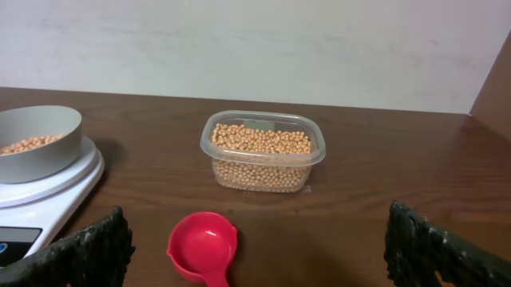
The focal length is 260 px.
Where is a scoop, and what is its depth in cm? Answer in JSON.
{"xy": [203, 240], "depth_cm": 26.6}
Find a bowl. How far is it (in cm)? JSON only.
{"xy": [40, 120], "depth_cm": 33.9}
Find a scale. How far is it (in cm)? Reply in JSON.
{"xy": [40, 202], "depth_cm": 28.2}
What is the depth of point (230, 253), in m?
0.247
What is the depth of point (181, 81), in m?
0.589
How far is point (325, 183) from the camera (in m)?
0.376
